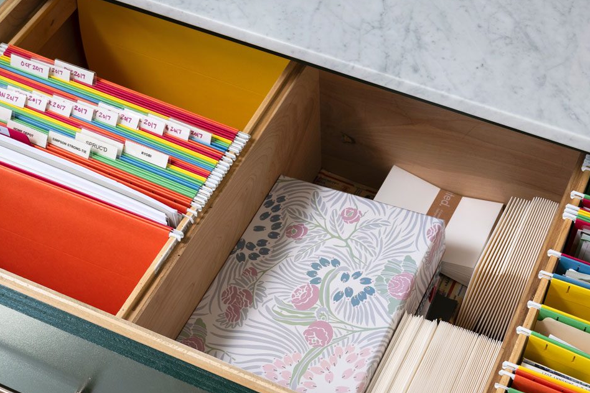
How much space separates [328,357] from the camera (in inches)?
43.3

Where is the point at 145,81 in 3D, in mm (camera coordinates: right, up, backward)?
(-228, 176, -1349)

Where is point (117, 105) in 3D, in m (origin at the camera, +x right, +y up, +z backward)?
(-0.22, 0.11, -1.10)

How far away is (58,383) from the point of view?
1.03m

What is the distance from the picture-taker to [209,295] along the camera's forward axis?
1171mm

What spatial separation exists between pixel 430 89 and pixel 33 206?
500mm

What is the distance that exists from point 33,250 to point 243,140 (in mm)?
316

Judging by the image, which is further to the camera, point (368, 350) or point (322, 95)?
point (322, 95)

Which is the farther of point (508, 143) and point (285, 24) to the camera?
point (508, 143)

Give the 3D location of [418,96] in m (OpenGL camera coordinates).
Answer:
(0.14, 0.12, -1.03)

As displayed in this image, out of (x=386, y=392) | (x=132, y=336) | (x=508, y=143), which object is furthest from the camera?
(x=508, y=143)

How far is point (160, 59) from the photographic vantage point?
1.31 meters

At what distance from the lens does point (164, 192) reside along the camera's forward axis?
1048 millimetres

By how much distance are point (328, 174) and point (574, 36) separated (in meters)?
0.53

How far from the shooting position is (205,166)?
1.07 meters

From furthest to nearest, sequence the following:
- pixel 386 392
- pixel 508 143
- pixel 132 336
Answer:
1. pixel 508 143
2. pixel 386 392
3. pixel 132 336

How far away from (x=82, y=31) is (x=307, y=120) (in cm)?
36

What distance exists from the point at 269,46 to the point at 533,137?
43 centimetres

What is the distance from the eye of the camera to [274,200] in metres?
1.25

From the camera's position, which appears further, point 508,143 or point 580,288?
point 508,143

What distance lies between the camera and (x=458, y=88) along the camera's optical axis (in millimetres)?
1012

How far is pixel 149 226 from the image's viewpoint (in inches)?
39.8

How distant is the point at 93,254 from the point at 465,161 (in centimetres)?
58
